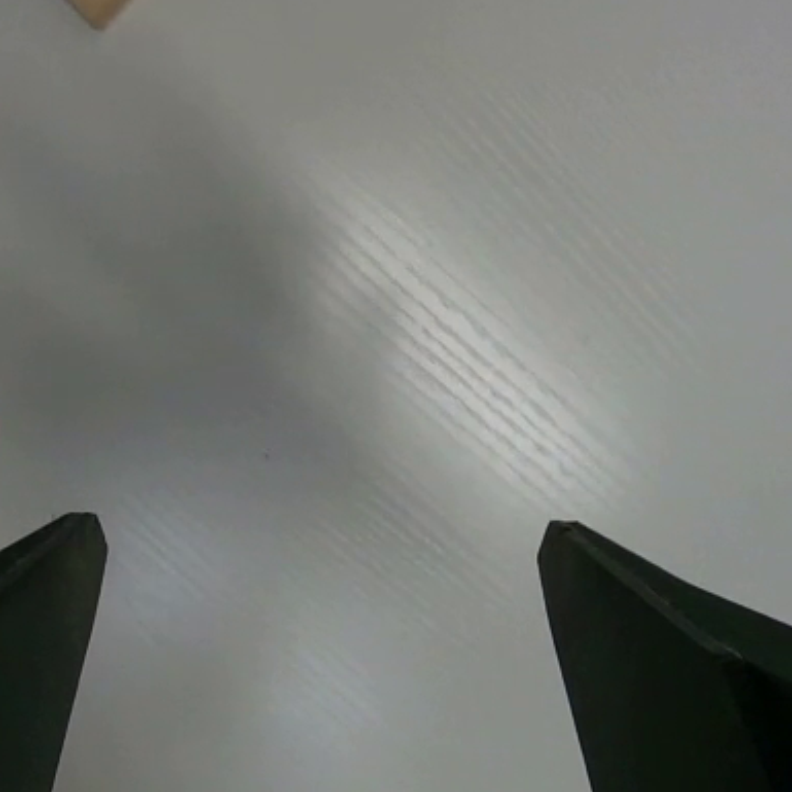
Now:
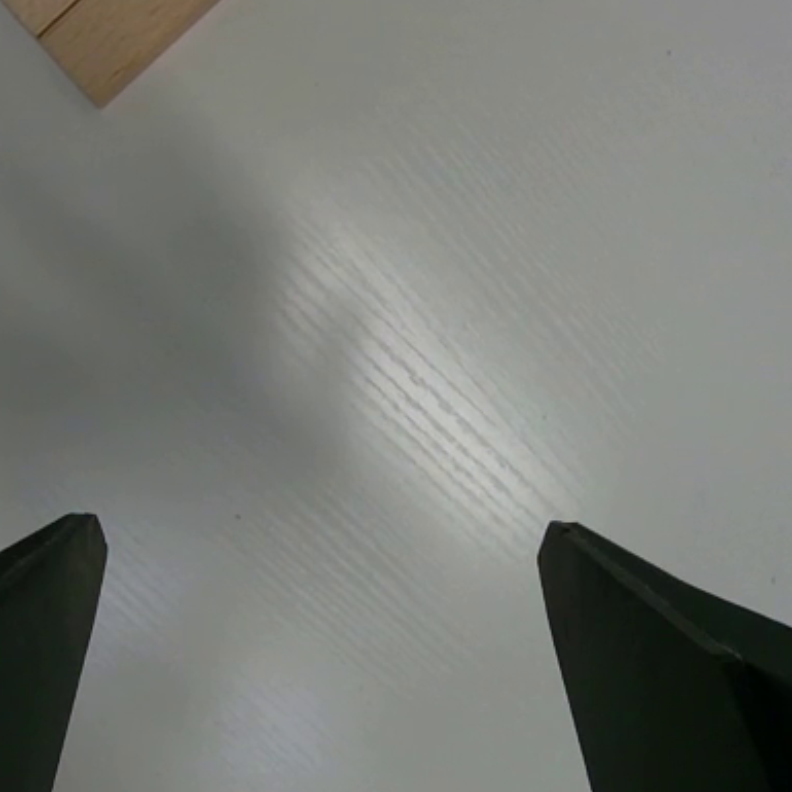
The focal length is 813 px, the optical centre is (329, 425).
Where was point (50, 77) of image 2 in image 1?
[45, 1]
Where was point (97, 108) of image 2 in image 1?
[95, 29]
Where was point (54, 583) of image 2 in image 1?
on the gripper
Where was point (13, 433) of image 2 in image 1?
[30, 378]
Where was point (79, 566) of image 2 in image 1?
on the gripper
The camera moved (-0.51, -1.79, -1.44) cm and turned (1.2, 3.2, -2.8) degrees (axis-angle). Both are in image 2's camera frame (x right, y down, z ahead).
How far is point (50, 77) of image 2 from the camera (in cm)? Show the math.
In image 1: (45, 1)
Lens distortion: small
With the camera's turn undone = (45, 1) rotated by (-1.2, -3.2, 2.8) degrees = (18, -1)
Shift in y = -1 - 77 = -78 px
Pixels from centre = -1 - 425 = -426 px
Depth = (focal length * move down - pixels from centre * move ahead) / shift = (813 * (-1.79) - (-426) * (-1.44)) / (-78) = (-1455.27 - 613.44) / (-78) = -2068.71 / (-78) = 26.5 cm
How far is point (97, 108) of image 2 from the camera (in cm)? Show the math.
In image 1: (95, 29)
Lens distortion: small
With the camera's turn undone = (95, 29) rotated by (-1.2, -3.2, 2.8) degrees = (67, 31)
Shift in y = 31 - 108 = -77 px
Pixels from centre = 31 - 425 = -394 px
Depth = (focal length * move down - pixels from centre * move ahead) / shift = (813 * (-1.79) - (-394) * (-1.44)) / (-77) = (-1455.27 - 567.36) / (-77) = -2022.63 / (-77) = 26.3 cm
